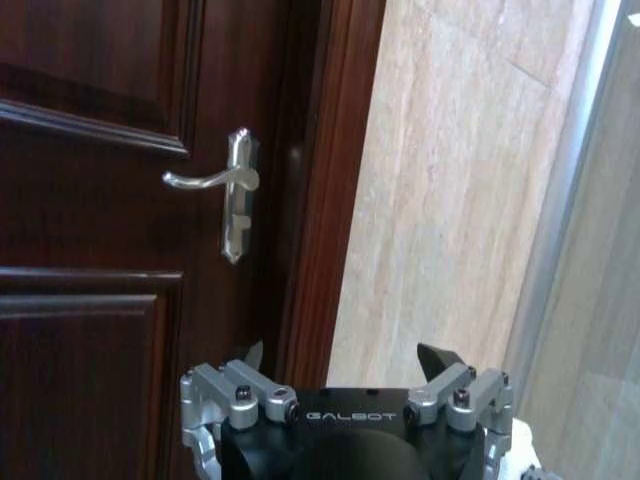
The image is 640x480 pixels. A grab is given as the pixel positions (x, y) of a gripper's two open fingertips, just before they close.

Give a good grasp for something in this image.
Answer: [[214, 160], [214, 195]]

